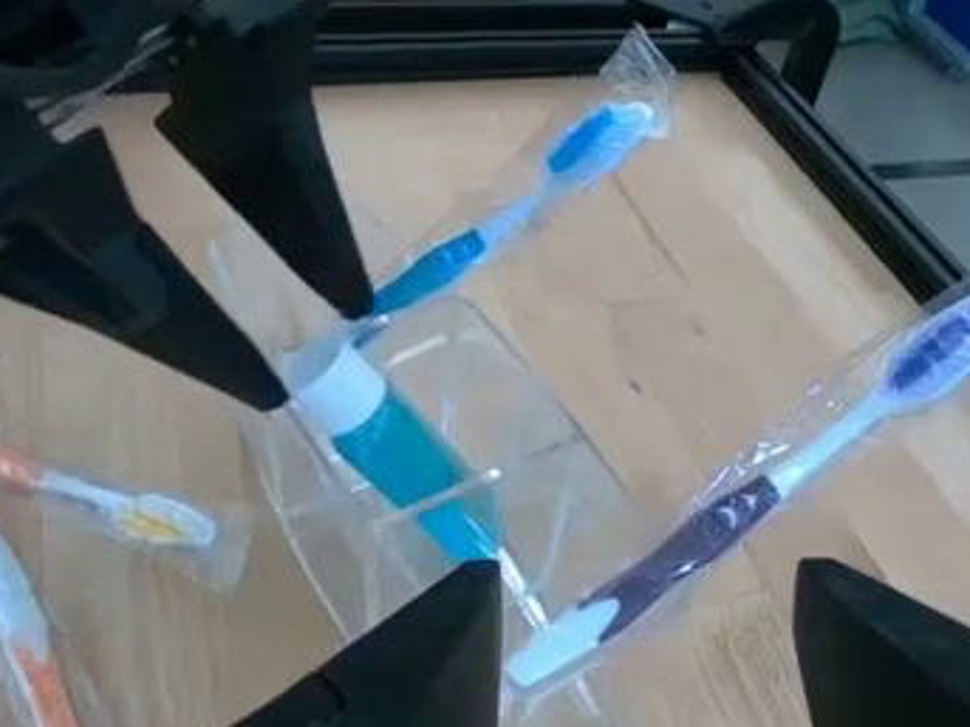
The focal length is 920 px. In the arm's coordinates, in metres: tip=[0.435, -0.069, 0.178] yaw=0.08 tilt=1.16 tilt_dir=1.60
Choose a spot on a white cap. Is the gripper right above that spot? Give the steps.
White cap: at (332, 377)
Where the gripper would land: below the image
Error right in the image ≈ -0.058 m
Error up in the image ≈ 0.096 m
Image right, in the arm's axes = (cos(yaw), sin(yaw)) = (cos(0.08), sin(0.08)) = (0.997, 0.080)
Image up, in the arm's axes = (-sin(yaw), cos(yaw)) = (-0.080, 0.997)
Move = error right × image right + error up × image up = -0.058 × (0.997, 0.080) + 0.096 × (-0.080, 0.997) = (-0.066, 0.091) m
Target = tip + move = (0.435, -0.069) + (-0.066, 0.091) = (0.369, 0.022) m
Distance to move = √((-0.066)² + 0.091²) = 0.112 m
Lined up (within 0.02 m)? 0.112 ≥ 0.02, so no
